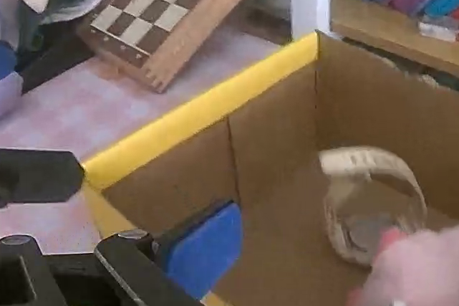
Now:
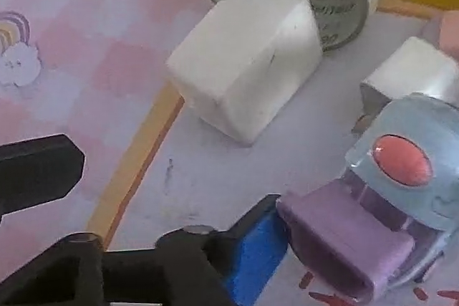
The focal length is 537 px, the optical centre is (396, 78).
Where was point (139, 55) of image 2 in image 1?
out of view
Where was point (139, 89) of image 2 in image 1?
out of view
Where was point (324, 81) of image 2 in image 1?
out of view
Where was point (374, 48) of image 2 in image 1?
out of view
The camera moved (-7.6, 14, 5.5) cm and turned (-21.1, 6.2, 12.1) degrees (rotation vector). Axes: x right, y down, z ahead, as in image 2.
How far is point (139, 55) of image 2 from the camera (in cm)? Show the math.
Same point in image 1: out of view, so can't triangulate
Estimated depth ≈ 23.2 cm
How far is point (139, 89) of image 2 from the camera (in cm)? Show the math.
Same point in image 1: out of view, so can't triangulate
Estimated depth ≈ 22.0 cm
